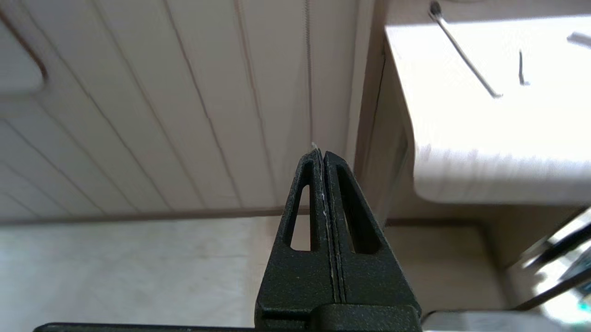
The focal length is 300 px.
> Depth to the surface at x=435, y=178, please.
Roughly 291 mm from the viewpoint.
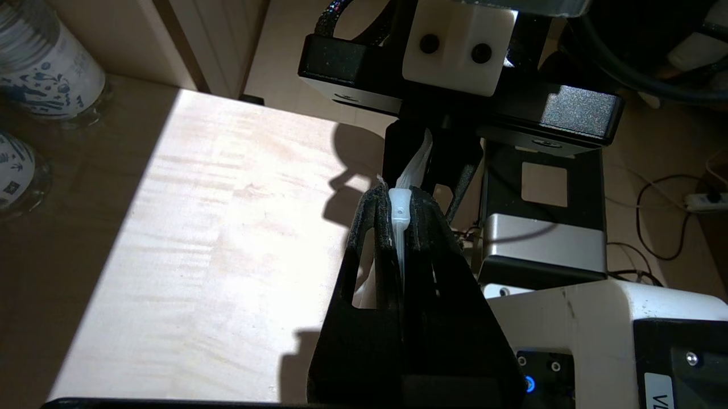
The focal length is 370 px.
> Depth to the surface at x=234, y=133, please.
Roughly 344 mm from the viewpoint.
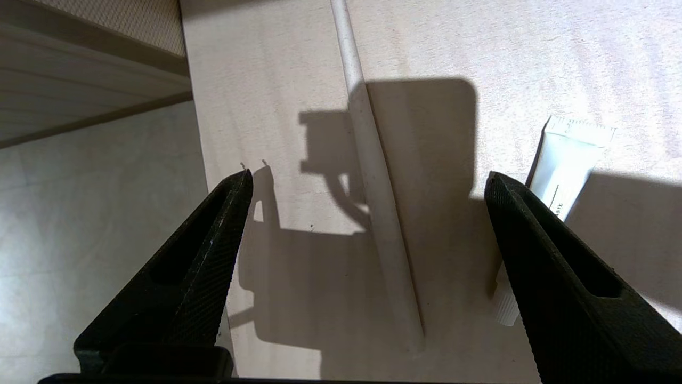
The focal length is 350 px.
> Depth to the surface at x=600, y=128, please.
Roughly 109 mm from the viewpoint.
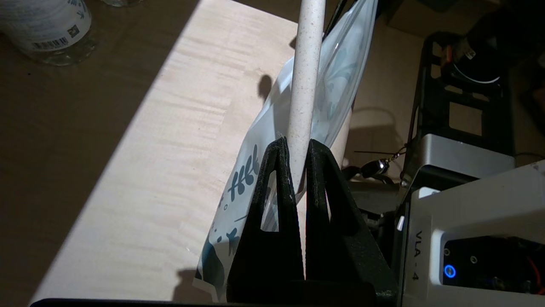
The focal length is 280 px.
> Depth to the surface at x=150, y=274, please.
Roughly 216 mm from the viewpoint.
